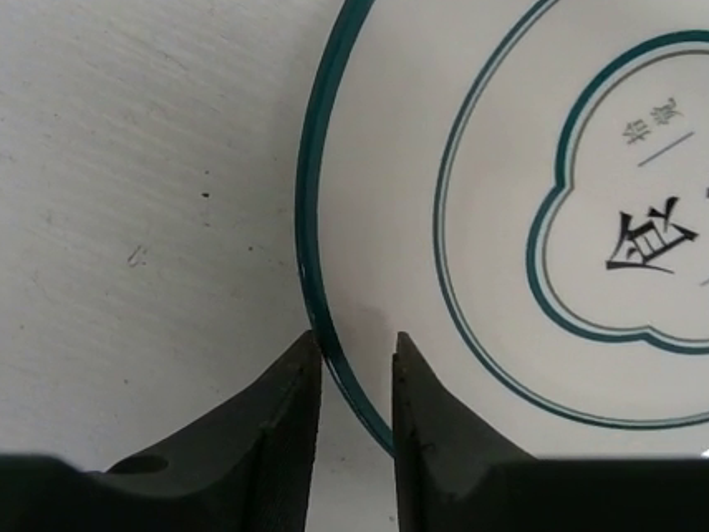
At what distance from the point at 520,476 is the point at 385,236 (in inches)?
5.18

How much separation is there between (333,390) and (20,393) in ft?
0.290

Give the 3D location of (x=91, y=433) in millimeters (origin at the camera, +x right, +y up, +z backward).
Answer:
(-77, -49, -192)

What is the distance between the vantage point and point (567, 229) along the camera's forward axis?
6.38 inches

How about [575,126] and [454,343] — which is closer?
[575,126]

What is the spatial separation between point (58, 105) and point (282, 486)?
11.1cm

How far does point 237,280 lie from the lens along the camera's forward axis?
0.171 meters

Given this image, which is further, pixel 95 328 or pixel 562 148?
pixel 95 328

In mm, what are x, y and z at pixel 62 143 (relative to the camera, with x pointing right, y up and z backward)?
(-68, 29, -155)

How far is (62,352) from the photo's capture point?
0.180 m

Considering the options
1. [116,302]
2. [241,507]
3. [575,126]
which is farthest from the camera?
[116,302]

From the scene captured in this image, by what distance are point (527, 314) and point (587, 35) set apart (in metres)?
0.071

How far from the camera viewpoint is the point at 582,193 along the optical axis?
15.8cm

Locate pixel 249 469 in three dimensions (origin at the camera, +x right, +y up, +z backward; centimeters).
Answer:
(-1.2, -2.4, -7.5)

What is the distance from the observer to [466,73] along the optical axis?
0.482 ft

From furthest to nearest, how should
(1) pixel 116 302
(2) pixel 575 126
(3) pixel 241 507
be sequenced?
(1) pixel 116 302, (2) pixel 575 126, (3) pixel 241 507

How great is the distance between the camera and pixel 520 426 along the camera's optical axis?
0.616ft

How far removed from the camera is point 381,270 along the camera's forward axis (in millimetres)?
168

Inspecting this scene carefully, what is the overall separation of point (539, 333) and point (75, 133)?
5.01 inches

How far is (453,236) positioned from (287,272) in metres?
0.044

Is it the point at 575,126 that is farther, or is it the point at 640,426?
the point at 640,426

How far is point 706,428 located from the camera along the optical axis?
0.188 meters

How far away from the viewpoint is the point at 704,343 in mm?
176
